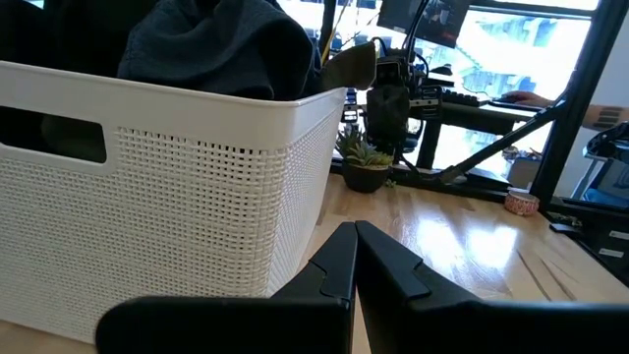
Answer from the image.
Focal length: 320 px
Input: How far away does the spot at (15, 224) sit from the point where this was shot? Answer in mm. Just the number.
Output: 205
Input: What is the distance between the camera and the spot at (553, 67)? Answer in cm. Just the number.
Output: 310.4
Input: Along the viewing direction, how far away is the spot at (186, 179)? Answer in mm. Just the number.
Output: 170
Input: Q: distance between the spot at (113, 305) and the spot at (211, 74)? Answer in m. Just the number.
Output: 0.175
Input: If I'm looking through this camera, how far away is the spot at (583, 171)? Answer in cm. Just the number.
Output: 259.6
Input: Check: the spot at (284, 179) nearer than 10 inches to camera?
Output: Yes.
